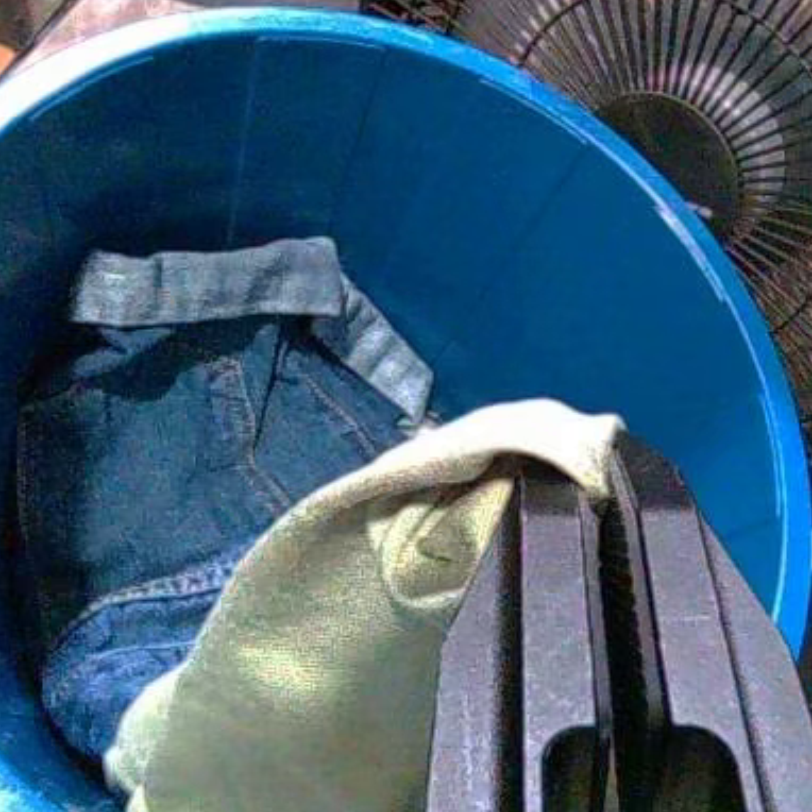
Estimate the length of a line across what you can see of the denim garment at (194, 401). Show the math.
Actual size ~ 18.6 cm
Edge pixels: (25, 578), (334, 256)
Size in pixels = sqrt((334 - 25)**2 + (578 - 256)**2) = 446 px
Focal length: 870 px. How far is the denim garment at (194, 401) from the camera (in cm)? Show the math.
Depth = focal length * actual size / size in pixels = 870 * 18.6 / 446 = 36.3 cm
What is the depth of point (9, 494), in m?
0.332
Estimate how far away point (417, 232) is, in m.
0.407
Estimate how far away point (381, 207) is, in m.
0.399
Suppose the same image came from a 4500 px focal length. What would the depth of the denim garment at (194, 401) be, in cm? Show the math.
Depth = focal length * actual size / size in pixels = 4500 * 18.6 / 446 = 187.7 cm
